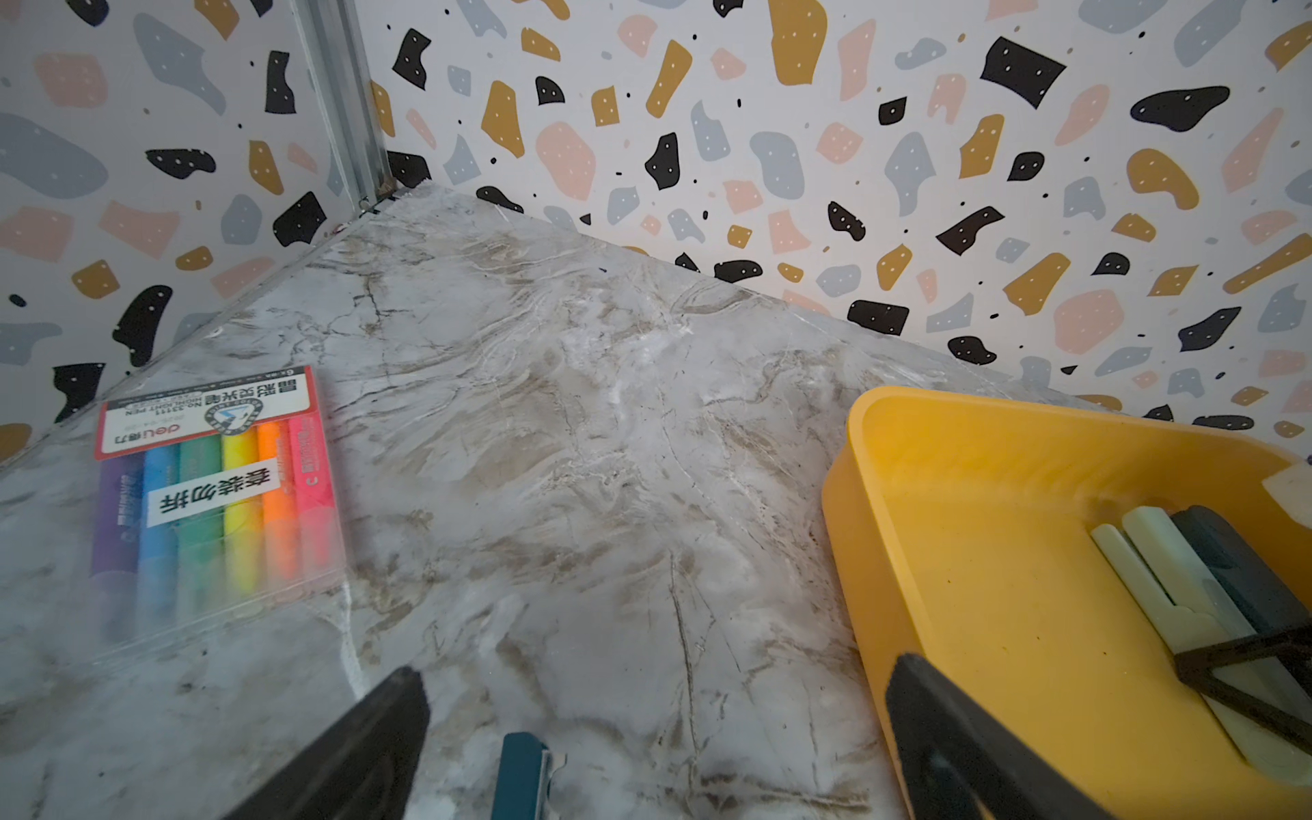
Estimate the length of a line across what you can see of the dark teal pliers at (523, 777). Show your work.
Actual size: about 1.9 cm
Edge pixels: (498, 774), (549, 782)
Size in pixels = sqrt((549 - 498)^2 + (782 - 774)^2) = 52 px
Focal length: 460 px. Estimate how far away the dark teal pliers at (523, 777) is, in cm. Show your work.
Depth = focal length * actual size / size in pixels = 460 * 1.9 / 52 = 16.8 cm
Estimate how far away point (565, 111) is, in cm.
39.0
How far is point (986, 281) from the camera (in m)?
0.405
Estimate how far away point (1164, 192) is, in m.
0.338
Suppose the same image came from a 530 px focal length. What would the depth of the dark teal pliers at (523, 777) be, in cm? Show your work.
Depth = focal length * actual size / size in pixels = 530 * 1.9 / 52 = 19.4 cm
